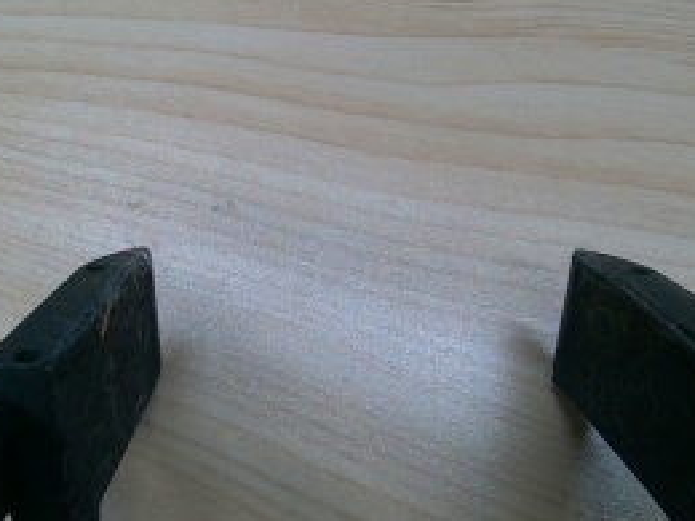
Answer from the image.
What distance is there between the surface at (x=172, y=28) and the surface at (x=279, y=86)?
3.3 cm

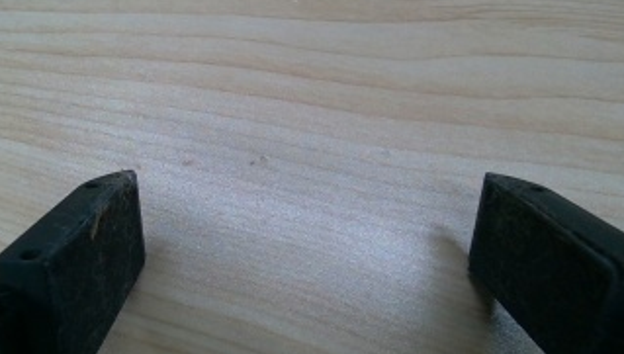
What distance is there between the surface at (x=360, y=280) and the surface at (x=312, y=278)?
1.2 cm

